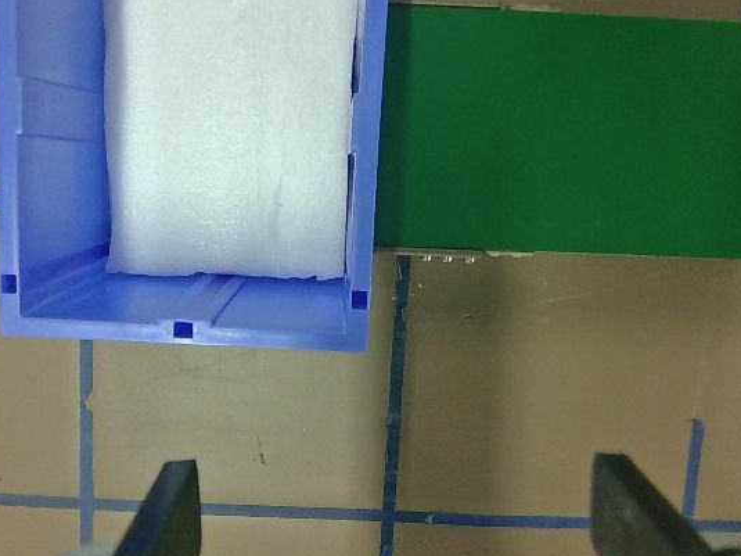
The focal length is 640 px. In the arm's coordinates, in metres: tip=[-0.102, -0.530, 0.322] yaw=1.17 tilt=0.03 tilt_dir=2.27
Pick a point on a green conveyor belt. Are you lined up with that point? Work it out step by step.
Green conveyor belt: pixel (545, 132)
Spot straight below the gripper: (361, 317)
Offset right in the image ≈ 0.120 m
Offset up in the image ≈ 0.102 m
Image right, in the arm's axes = (cos(yaw), sin(yaw)) = (cos(1.17), sin(1.17)) = (0.390, 0.921)
Image up, in the arm's axes = (-sin(yaw), cos(yaw)) = (-0.921, 0.390)
Move = offset right · image right + offset up · image up = 0.120 · (0.390, 0.921) + 0.102 · (-0.921, 0.390) = (-0.047, 0.150) m
Goal = tip + move = (-0.102, -0.530) + (-0.047, 0.150) = (-0.149, -0.380) m
Length of the move = √((-0.047)² + 0.150²) = 0.157 m
Lined up (within 0.02 m)? 0.157 ≥ 0.02, so no
